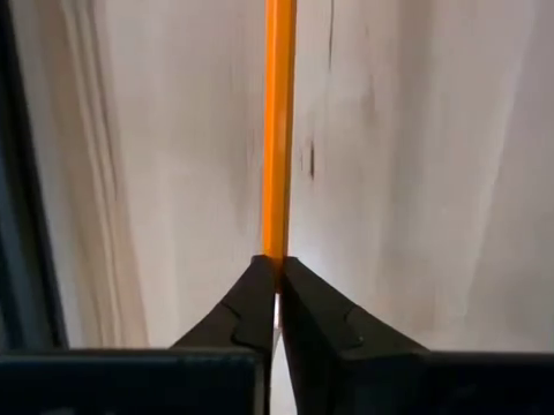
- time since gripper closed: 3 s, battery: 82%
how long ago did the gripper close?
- the gripper closed 3 seconds ago.
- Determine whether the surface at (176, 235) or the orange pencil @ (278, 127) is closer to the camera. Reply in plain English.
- Of the surface at (176, 235) and the orange pencil @ (278, 127), the camera is closer to the orange pencil @ (278, 127).
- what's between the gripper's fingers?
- the end of an orange stick that looks like a pencil is between them.
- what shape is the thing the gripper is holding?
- long, thin and straight
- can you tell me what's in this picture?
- a black gripper is holding a long orange stick, maybe a pencil, over a pale wooden surface with some darker grain marks.
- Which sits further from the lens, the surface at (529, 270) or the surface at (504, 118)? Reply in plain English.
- Of the surface at (504, 118) and the surface at (529, 270), the one with the larger depth is the surface at (529, 270).
